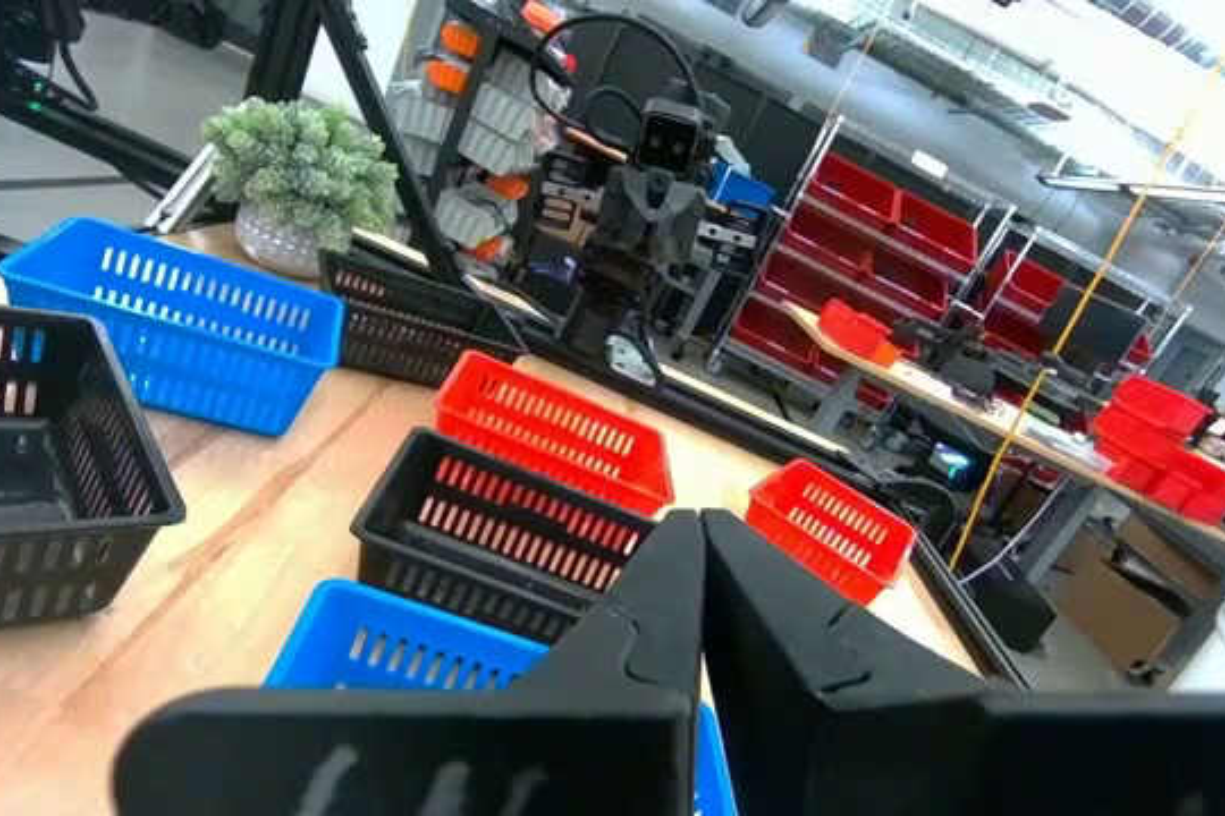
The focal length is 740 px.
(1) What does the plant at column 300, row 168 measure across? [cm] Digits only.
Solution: 10
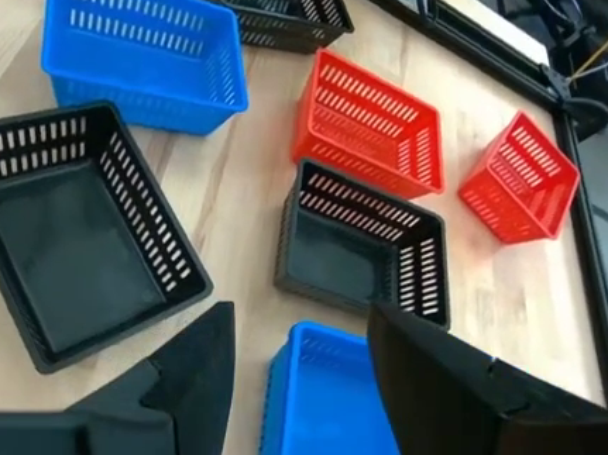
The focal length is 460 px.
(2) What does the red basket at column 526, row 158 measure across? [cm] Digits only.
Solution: 12
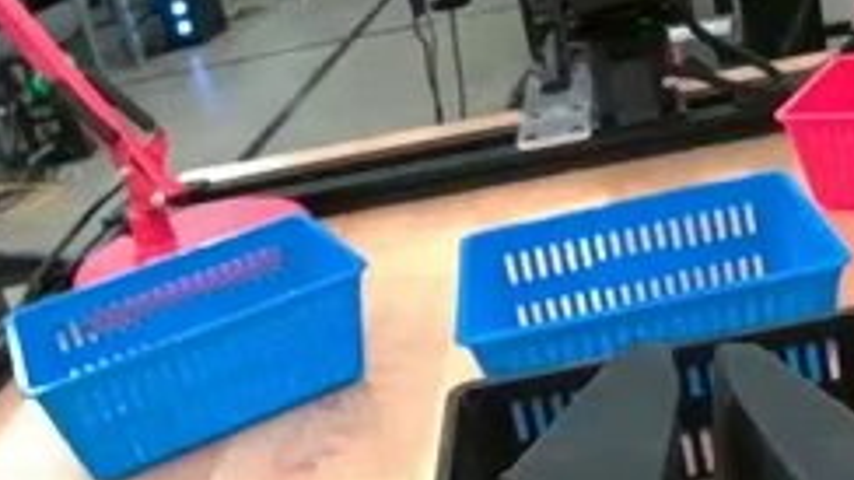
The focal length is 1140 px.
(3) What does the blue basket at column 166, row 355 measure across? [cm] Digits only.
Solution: 14
